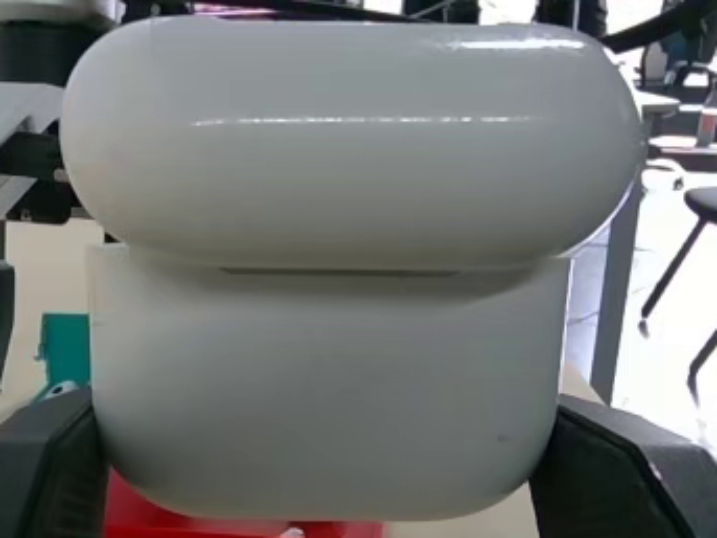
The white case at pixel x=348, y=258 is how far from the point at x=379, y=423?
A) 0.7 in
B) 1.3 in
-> A) 0.7 in
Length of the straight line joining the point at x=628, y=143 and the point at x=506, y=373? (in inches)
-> 1.0 in.
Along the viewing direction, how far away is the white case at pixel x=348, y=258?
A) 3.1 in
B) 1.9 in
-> A) 3.1 in
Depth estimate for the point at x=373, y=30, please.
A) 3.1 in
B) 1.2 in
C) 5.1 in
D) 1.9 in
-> A) 3.1 in
